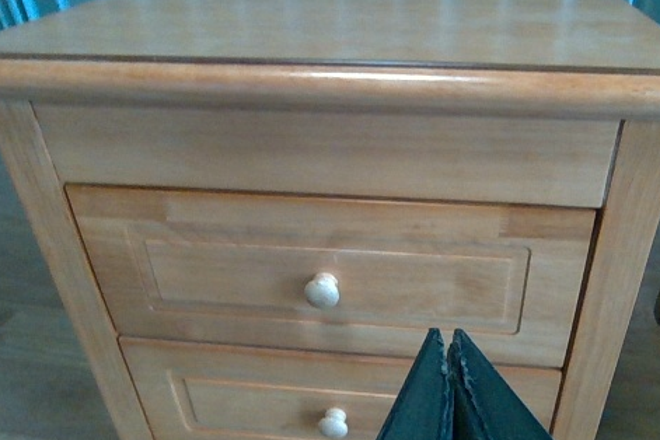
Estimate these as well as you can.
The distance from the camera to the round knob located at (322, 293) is 39.6 centimetres.
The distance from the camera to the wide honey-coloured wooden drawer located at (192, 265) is 42.1 centimetres.
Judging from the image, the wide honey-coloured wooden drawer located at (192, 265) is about 36.9 centimetres long.
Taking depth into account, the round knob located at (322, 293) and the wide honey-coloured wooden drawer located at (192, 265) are 10.6 centimetres apart.
